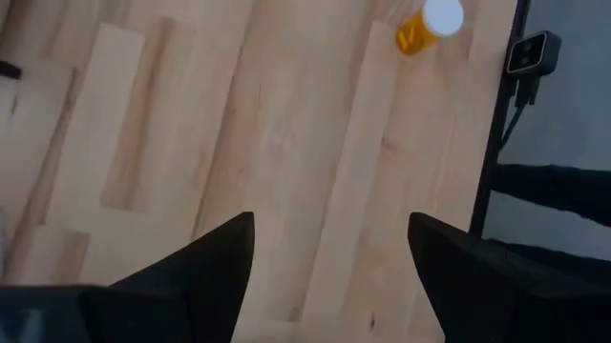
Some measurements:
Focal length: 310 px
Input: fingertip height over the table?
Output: Roughly 23.9 cm
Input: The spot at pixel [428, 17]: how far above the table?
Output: Roughly 6.5 cm
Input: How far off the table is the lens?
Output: Roughly 34.2 cm
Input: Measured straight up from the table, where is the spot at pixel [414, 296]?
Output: Roughly 0.0 cm
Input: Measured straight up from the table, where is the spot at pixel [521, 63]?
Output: Roughly 3.1 cm
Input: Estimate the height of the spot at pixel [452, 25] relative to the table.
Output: Roughly 6.8 cm
